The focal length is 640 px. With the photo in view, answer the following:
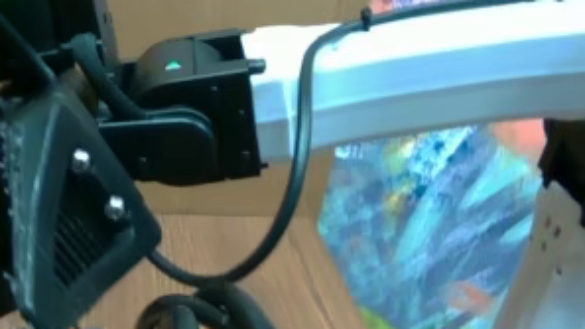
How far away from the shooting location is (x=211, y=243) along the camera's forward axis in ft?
3.02

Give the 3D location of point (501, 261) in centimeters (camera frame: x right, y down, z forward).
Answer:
(36.2, 17.1, 119.2)

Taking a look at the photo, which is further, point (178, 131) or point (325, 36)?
point (325, 36)

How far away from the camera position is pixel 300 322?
0.80 meters

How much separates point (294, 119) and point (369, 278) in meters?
0.87

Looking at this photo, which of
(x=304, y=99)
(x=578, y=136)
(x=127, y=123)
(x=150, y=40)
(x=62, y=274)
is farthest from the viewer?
(x=150, y=40)

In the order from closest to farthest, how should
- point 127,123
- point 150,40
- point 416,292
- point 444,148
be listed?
point 127,123 → point 150,40 → point 444,148 → point 416,292

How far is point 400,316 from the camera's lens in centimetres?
120.6

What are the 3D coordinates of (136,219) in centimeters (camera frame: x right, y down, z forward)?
(-5.5, 2.0, 22.2)

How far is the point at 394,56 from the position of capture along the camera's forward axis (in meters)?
0.31

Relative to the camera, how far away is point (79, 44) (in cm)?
28.7

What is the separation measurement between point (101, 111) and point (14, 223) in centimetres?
12.3

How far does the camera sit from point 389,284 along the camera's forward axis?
116.0 centimetres

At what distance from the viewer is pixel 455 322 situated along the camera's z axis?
1.24 m

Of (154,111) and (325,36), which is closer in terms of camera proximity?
(154,111)

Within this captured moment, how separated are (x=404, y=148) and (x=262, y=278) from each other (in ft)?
1.05

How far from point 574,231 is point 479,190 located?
0.73 meters

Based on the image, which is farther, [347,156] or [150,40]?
[347,156]

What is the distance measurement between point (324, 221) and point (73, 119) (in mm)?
869

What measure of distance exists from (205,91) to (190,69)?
14 mm

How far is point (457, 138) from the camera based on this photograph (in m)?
1.04

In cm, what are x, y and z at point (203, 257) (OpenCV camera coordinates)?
(-12.6, 12.9, 88.5)

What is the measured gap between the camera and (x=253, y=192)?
0.99 m
